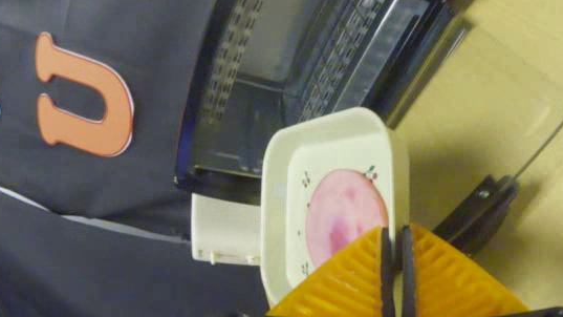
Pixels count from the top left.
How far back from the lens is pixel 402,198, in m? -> 0.140 m.
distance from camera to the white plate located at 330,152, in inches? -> 7.9 in.
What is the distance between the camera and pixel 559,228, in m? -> 0.143 m.
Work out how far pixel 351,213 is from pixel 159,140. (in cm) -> 72.5 cm.
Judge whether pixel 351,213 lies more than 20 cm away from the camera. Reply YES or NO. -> NO.
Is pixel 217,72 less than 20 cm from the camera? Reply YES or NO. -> NO.
